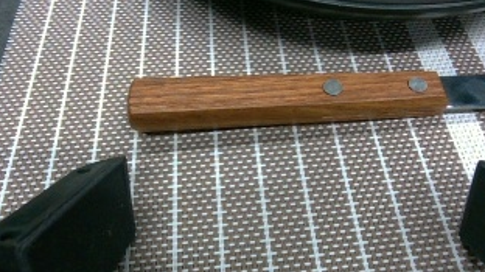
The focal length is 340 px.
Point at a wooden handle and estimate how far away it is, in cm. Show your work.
Pixel: (184, 103)
Edge pixels: (128, 105), (445, 96)
Size in pixels = √((445 − 128)² + (105 − 96)²) = 317 px
True size ≈ 9.9 cm
Distance = focal length × true size ÷ size in pixels = 340 × 9.9 ÷ 317 = 10.6 cm
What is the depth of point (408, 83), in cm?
10.8
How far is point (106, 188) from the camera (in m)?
0.073
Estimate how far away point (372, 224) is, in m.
0.098
